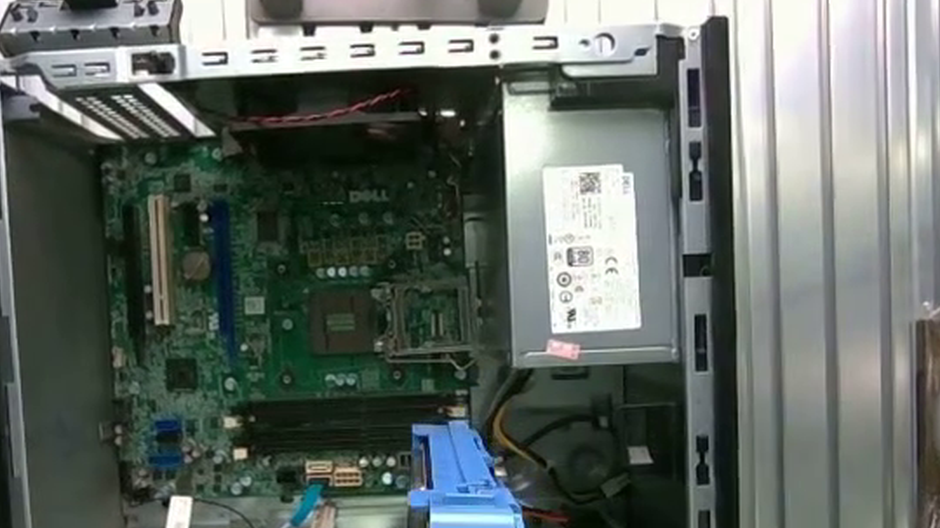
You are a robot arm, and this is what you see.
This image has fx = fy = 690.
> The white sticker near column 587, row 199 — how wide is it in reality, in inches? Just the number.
1.7
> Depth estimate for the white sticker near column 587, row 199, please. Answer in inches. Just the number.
12.7
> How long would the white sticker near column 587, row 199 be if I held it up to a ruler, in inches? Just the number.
3.0
